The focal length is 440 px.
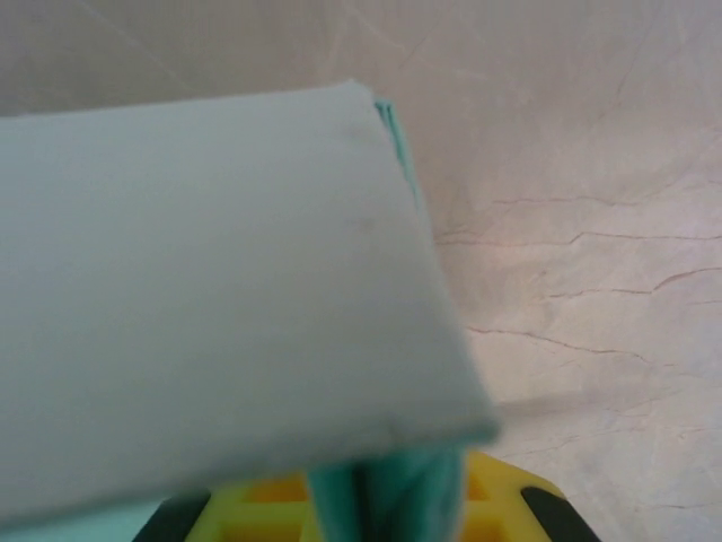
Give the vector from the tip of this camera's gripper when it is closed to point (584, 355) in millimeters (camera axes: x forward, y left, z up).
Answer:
(31, -63, 12)

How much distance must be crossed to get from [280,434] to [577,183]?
3.00 inches

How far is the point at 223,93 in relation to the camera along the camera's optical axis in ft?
0.22

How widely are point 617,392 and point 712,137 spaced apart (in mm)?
81

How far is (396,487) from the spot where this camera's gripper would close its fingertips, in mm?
30

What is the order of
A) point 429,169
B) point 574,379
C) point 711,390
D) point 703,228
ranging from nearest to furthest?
point 429,169
point 703,228
point 574,379
point 711,390

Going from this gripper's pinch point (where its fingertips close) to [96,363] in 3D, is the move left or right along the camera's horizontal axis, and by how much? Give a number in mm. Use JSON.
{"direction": "left", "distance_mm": 38}

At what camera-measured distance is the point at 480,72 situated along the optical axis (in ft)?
0.25

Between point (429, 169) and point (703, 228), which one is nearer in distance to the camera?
point (429, 169)

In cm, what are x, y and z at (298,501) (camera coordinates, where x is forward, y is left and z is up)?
(6.1, 0.8, -3.2)

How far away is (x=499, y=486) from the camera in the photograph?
62 mm

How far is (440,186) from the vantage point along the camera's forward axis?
0.280ft

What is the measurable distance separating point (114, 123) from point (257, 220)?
0.03m

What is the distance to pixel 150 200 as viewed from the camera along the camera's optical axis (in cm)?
6.5

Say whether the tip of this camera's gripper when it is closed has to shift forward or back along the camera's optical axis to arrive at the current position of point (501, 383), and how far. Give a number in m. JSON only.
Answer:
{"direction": "forward", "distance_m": 0.030}

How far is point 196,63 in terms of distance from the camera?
0.214ft

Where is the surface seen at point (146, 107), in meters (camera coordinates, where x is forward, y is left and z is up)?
(0.067, 0.032, 0.025)

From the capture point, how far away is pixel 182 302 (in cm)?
6.4

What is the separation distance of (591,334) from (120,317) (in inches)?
4.48

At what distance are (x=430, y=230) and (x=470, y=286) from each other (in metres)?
0.02

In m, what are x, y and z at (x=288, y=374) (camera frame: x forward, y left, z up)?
(0.065, 0.010, -0.015)

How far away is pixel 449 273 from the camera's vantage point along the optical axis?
97 millimetres

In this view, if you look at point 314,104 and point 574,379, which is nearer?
point 314,104

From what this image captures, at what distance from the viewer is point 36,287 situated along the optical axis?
0.203 ft

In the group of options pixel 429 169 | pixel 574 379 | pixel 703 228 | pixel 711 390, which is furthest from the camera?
pixel 711 390

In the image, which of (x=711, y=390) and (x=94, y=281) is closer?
(x=94, y=281)

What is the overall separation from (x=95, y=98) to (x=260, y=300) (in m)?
0.04
